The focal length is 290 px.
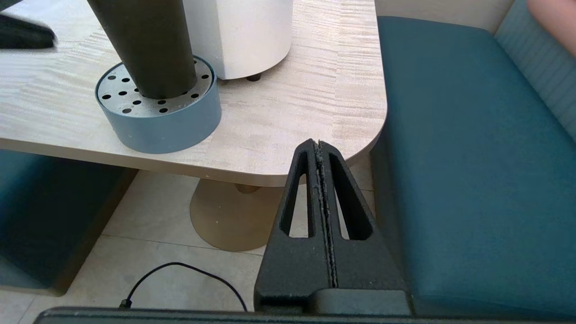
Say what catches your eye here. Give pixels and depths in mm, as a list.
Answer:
- cup (149,44): 248 mm

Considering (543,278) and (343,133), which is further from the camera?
(543,278)

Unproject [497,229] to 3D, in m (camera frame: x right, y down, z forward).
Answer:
(0.428, 0.139, 0.598)

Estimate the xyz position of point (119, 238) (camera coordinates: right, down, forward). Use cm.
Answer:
(-62.2, 27.8, 105.2)

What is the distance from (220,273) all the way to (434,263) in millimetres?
680

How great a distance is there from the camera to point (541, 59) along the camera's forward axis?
92.9 centimetres

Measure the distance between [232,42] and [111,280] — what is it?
974mm

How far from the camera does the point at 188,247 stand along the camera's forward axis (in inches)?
40.53

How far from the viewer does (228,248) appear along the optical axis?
1014mm

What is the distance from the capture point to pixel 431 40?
1.099 m

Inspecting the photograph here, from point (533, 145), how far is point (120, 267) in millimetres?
1300

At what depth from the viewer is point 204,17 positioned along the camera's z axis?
312mm

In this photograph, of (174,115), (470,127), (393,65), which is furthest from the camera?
(393,65)

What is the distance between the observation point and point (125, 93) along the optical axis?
11.70 inches

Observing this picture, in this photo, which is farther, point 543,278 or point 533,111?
point 533,111

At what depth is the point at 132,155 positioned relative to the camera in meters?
0.299

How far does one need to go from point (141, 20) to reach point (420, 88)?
859 mm

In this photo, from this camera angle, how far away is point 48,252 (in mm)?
816
